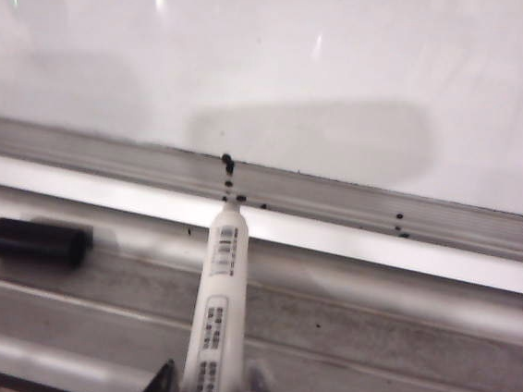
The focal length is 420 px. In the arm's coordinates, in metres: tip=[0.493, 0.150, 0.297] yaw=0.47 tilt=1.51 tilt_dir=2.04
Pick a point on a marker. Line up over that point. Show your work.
Marker: at (221, 305)
Where the gripper would land: (208, 389)
Gap right in the image ≈ 0.001 m
Gap up in the image ≈ 0.026 m
Image right, in the arm's axes = (cos(yaw), sin(yaw)) = (cos(0.47), sin(0.47)) = (0.892, 0.453)
Image up, in the arm's axes = (-sin(yaw), cos(yaw)) = (-0.453, 0.892)
Move = gap right · image right + gap up · image up = 0.001 · (0.892, 0.453) + 0.026 · (-0.453, 0.892) = (-0.011, 0.024) m
New position = tip + move = (0.493, 0.150) + (-0.011, 0.024) = (0.482, 0.174) m
Length of the move = √((-0.011)² + 0.024²) = 0.026 m
Lined up to begin with (within 0.02 m)? 0.026 ≥ 0.02, so no
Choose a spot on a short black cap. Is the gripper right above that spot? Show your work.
Short black cap: at (36, 242)
Where the gripper would land: (208, 389)
Gap right in the image ≈ -0.069 m
Gap up in the image ≈ 0.062 m
Image right, in the arm's axes = (cos(yaw), sin(yaw)) = (cos(0.47), sin(0.47)) = (0.892, 0.453)
Image up, in the arm's axes = (-sin(yaw), cos(yaw)) = (-0.453, 0.892)
Move = gap right · image right + gap up · image up = -0.069 · (0.892, 0.453) + 0.062 · (-0.453, 0.892) = (-0.090, 0.024) m
New position = tip + move = (0.493, 0.150) + (-0.090, 0.024) = (0.403, 0.174) m
Length of the move = √((-0.090)² + 0.024²) = 0.093 m
Lined up (within 0.02 m)? 0.093 ≥ 0.02, so no
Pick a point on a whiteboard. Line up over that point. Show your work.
Whiteboard: at (315, 65)
Where the gripper would land: (208, 389)
Gap right in the image ≈ 0.028 m
Gap up in the image ≈ 0.070 m
Image right, in the arm's axes = (cos(yaw), sin(yaw)) = (cos(0.47), sin(0.47)) = (0.892, 0.453)
Image up, in the arm's axes = (-sin(yaw), cos(yaw)) = (-0.453, 0.892)
Move = gap right · image right + gap up · image up = 0.028 · (0.892, 0.453) + 0.070 · (-0.453, 0.892) = (-0.007, 0.075) m
New position = tip + move = (0.493, 0.150) + (-0.007, 0.075) = (0.486, 0.225) m
Length of the move = √((-0.007)² + 0.075²) = 0.075 m
Lined up to begin with (within 0.02 m)? 0.075 ≥ 0.02, so no
